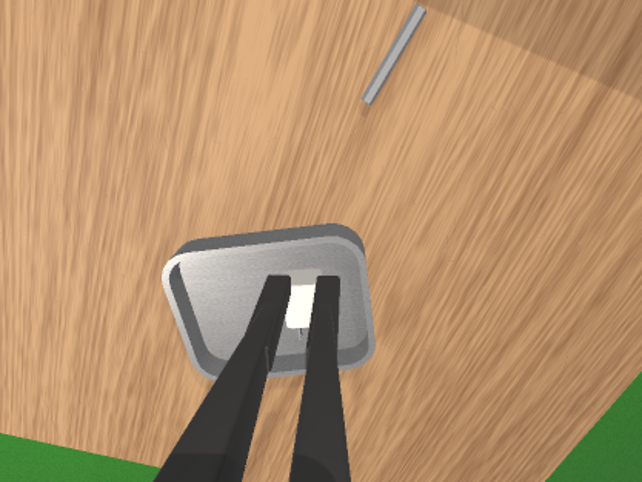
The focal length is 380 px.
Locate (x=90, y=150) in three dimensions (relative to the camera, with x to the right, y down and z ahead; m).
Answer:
(-0.136, -0.054, 0.235)

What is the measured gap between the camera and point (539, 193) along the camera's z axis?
0.755 ft

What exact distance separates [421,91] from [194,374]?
263 millimetres

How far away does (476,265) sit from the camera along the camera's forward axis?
0.836 feet

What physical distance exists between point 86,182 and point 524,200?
0.273 m

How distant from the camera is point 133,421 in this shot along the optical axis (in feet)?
1.098

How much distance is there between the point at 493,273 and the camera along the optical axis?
0.842 feet

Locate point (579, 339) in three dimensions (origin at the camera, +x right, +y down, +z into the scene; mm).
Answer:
(196, 74, 277)

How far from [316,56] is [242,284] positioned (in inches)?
6.02

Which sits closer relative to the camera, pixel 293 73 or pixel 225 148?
pixel 293 73

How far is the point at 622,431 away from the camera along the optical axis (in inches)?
59.60

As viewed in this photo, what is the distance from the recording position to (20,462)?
1.733 meters

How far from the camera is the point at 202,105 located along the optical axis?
220mm

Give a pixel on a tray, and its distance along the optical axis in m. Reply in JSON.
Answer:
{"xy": [237, 281], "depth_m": 0.266}

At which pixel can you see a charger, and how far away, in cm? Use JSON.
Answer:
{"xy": [300, 297], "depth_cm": 24.4}

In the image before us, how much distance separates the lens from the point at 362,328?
279 millimetres

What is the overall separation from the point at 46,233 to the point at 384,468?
32.7 centimetres
